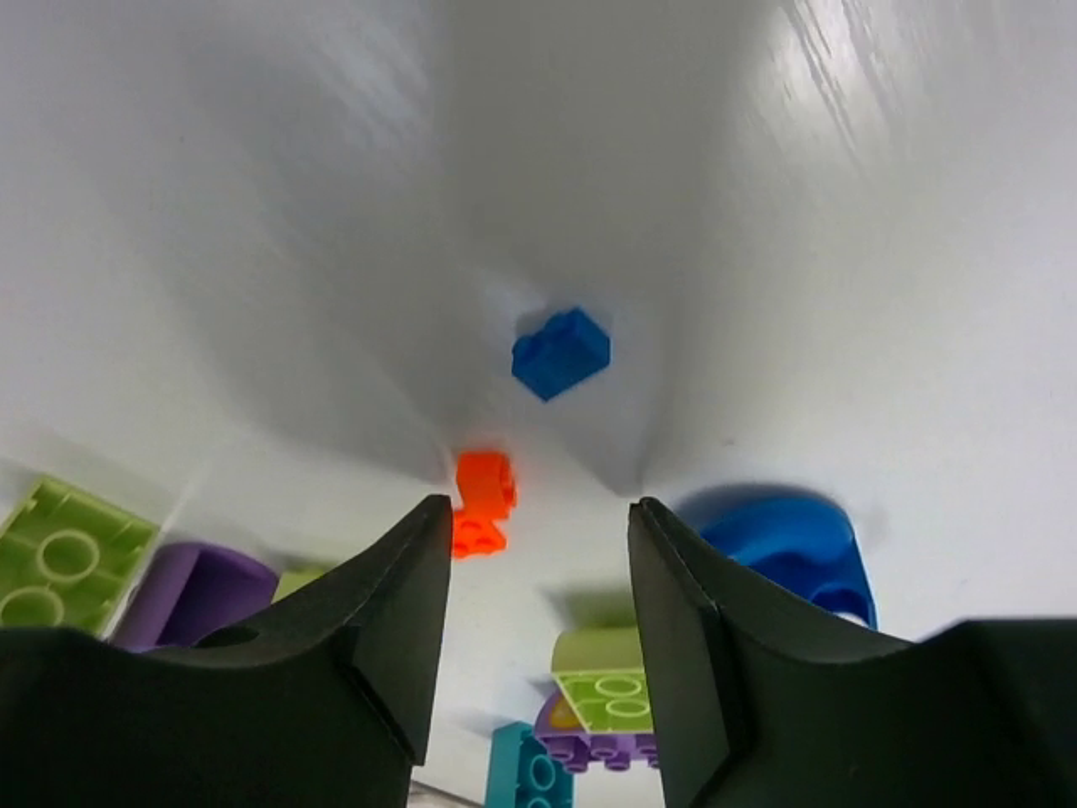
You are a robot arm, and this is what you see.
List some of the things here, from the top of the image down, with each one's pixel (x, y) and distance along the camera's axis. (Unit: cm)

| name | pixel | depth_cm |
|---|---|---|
| blue toy block | [569, 349] | 11.7 |
| orange toy block | [485, 480] | 14.7 |
| orange toy block | [472, 534] | 16.5 |
| blue toy block | [806, 546] | 15.2 |
| lime green toy block | [69, 556] | 16.5 |
| purple toy block | [189, 591] | 18.2 |
| lime green toy block | [599, 674] | 18.1 |
| purple toy block | [562, 736] | 22.7 |
| blue toy block | [522, 773] | 26.3 |

